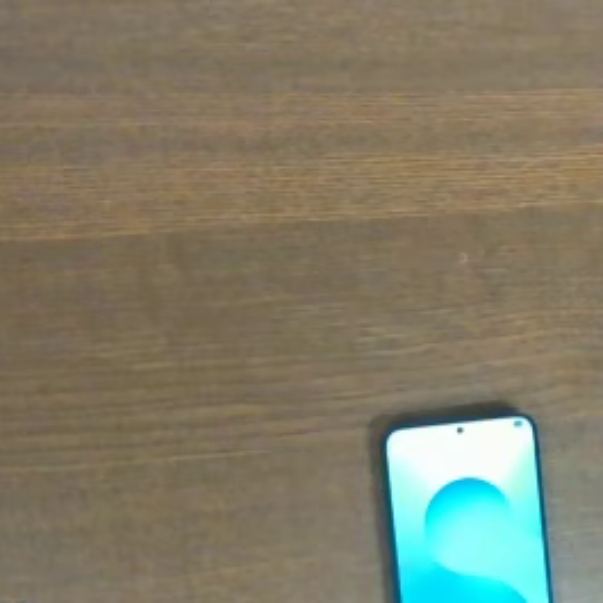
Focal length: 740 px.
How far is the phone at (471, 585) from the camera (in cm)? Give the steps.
Real size ~ 7.3 cm
Endpoints: (399, 592), (548, 578)
Size in the image = sqrt((548 - 399)**2 + (592 - 578)**2) = 150 px
Distance = focal length * real size / size in the image = 740 * 7.3 / 150 = 36.0 cm
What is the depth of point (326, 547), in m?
0.350
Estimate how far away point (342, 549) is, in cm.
35.2
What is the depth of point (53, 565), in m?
0.329
